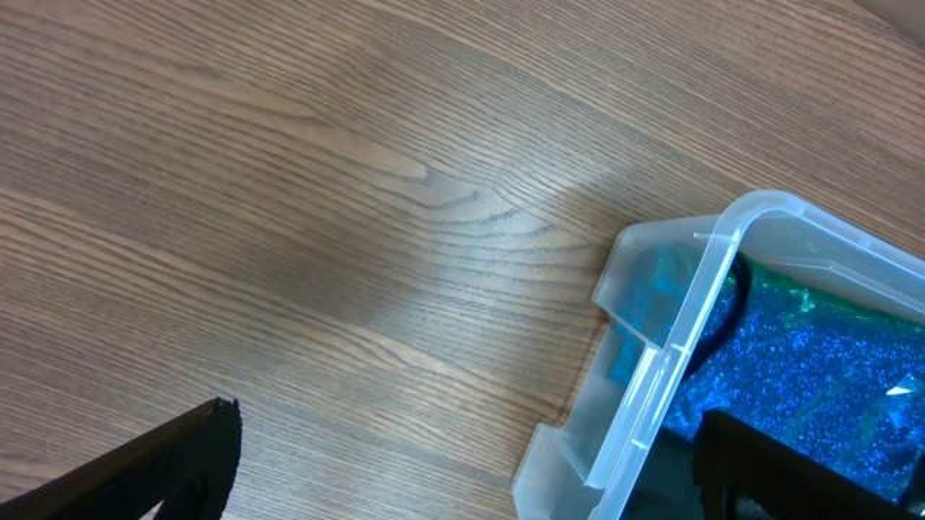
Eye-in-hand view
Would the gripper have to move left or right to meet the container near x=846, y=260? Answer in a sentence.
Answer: To bring the tool in line with the container near x=846, y=260, nudge it right.
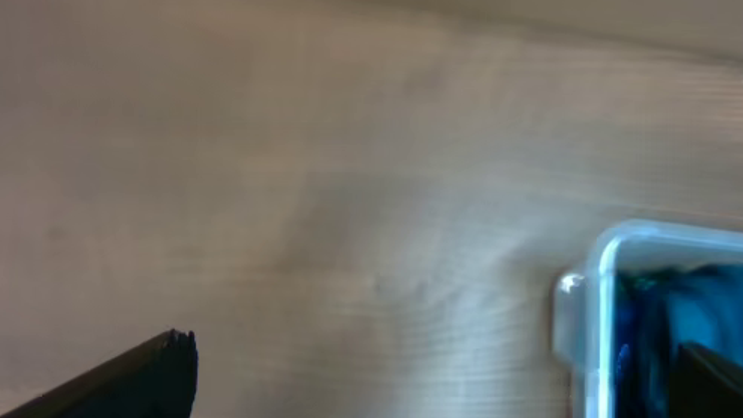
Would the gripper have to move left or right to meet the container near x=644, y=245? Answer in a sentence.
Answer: To bring the tool in line with the container near x=644, y=245, nudge it right.
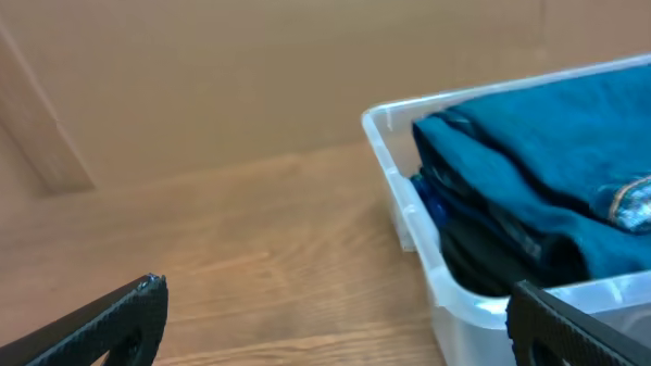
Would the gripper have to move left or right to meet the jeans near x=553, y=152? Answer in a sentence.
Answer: To bring the tool in line with the jeans near x=553, y=152, nudge it right.
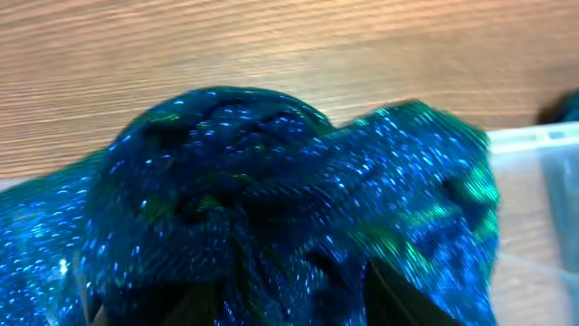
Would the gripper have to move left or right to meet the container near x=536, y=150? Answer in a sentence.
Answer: To bring the tool in line with the container near x=536, y=150, nudge it right.
